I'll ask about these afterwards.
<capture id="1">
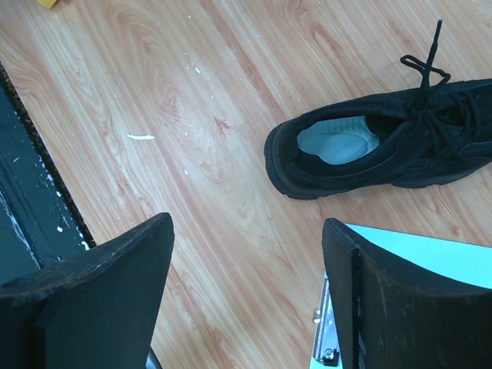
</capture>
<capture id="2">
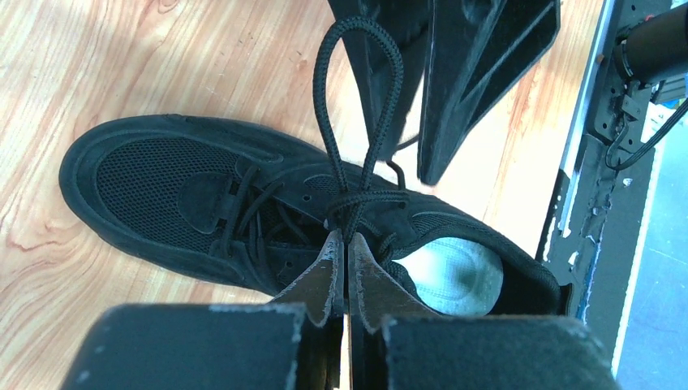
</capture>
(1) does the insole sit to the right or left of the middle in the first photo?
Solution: right
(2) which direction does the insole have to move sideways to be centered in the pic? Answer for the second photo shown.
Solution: left
